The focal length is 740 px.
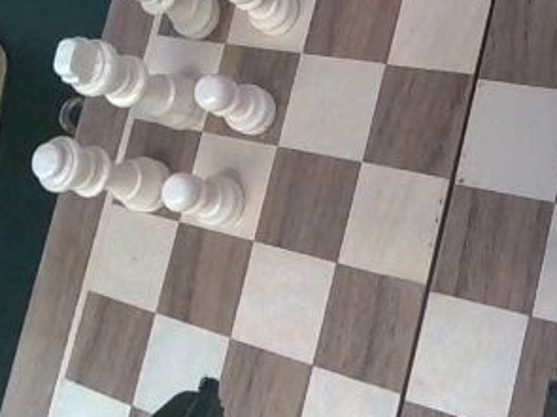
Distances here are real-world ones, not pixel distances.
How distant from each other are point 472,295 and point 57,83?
7.98 inches

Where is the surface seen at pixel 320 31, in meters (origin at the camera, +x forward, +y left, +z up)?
(0.231, -0.013, 0.056)

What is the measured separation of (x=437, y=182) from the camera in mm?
206

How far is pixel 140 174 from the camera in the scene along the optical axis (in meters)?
0.241

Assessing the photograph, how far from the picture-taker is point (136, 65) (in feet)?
0.739

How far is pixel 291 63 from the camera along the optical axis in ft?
0.770

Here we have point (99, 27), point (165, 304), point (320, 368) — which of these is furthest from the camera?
point (99, 27)

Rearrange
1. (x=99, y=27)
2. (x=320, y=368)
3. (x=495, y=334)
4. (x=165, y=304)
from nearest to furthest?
(x=495, y=334), (x=320, y=368), (x=165, y=304), (x=99, y=27)

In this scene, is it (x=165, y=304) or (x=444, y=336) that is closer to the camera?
(x=444, y=336)

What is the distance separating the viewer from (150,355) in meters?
0.246

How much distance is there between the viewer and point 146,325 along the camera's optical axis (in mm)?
249

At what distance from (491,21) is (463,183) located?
0.156 feet

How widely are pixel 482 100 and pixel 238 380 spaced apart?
11.0 cm

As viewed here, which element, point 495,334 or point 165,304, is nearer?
point 495,334

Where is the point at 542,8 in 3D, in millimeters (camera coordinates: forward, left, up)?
(197, -74, 56)

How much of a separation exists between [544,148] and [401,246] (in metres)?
0.048

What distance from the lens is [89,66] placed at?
0.210 m

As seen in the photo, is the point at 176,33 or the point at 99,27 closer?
the point at 176,33

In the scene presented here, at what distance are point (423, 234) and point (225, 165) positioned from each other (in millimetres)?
71

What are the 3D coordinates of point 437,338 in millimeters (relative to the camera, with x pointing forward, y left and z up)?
(200, -44, -35)

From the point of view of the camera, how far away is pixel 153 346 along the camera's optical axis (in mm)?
246

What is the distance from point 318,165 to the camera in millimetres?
225

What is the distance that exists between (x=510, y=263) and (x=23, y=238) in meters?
0.205
